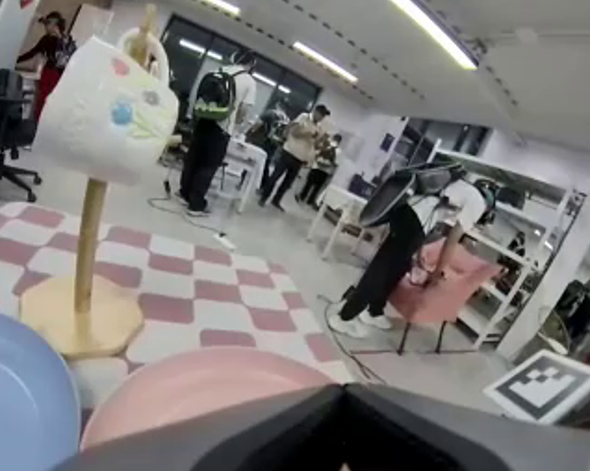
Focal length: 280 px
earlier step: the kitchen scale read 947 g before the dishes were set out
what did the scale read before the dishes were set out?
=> the scale read 947 g.
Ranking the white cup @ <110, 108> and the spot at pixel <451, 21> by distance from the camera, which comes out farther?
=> The spot at pixel <451, 21>.
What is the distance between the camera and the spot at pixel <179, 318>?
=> 0.39 metres.
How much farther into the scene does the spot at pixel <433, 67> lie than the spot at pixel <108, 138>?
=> 3.03 metres.
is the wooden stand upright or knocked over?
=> upright
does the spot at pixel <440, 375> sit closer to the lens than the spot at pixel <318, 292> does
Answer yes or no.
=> Yes.
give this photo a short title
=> tabletop dishes in a busy workroom
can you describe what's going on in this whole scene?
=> a tilted wide-angle view shows a table with a checkered cover, some dishes and a cup hanging on a wooden stand. behind it is a bright room with ceiling lights, white tables and shelves, where several people are standing around, and one is bending over a pink chair.
